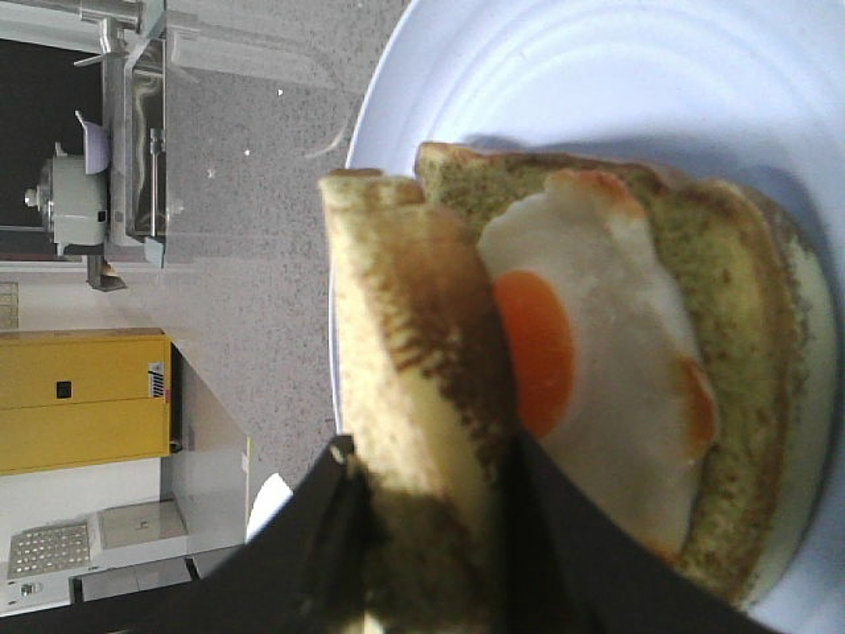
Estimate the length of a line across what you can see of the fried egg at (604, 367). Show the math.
True span ≈ 8.0 cm
Endpoints: (546, 182), (664, 555)
Span in pixels = √((664 − 546)² + (555 − 182)²) = 391 px
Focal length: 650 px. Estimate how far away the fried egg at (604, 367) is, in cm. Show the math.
Distance from the camera = focal length × true span / span in pixels = 650 × 8.0 / 391 = 13.3 cm
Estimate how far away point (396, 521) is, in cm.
9.3
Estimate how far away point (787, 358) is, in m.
0.116
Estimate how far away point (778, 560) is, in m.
0.125
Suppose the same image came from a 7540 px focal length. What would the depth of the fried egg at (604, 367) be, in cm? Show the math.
Distance from the camera = focal length × true span / span in pixels = 7540 × 8.0 / 391 = 154.3 cm
